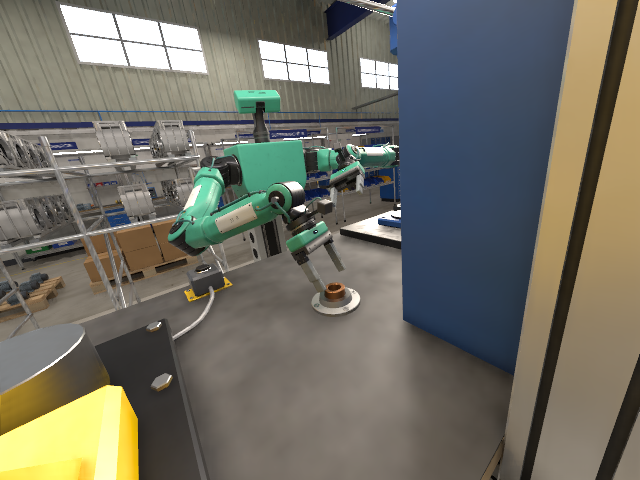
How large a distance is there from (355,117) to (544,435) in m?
10.350

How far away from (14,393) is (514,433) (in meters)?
0.518

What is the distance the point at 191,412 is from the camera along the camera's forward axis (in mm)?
315

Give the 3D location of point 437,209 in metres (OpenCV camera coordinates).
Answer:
(0.169, -0.044, 0.350)

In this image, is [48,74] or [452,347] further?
[48,74]

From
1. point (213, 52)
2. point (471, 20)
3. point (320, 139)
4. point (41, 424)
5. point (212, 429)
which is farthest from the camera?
point (320, 139)

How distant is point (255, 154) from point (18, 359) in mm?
910

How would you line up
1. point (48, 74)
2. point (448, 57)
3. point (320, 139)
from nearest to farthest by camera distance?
point (448, 57) < point (48, 74) < point (320, 139)

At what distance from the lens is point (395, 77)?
10.098 metres

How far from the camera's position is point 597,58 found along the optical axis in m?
0.146

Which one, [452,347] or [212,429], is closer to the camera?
[212,429]

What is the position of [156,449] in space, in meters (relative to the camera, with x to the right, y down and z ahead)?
(-0.175, 0.224, 0.260)

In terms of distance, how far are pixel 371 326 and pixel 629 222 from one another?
1.210 ft

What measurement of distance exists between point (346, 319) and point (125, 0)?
316.38 inches

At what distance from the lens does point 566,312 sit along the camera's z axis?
0.197 m

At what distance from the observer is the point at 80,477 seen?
0.180 m

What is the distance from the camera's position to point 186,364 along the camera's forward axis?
0.428 metres

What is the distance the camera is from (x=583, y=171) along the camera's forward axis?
0.543ft

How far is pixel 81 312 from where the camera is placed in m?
2.576

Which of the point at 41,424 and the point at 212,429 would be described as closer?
the point at 41,424

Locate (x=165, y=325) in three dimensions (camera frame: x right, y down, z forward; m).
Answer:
(-0.305, 0.169, 0.480)

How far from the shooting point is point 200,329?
521 millimetres

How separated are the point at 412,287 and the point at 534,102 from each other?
0.292 metres
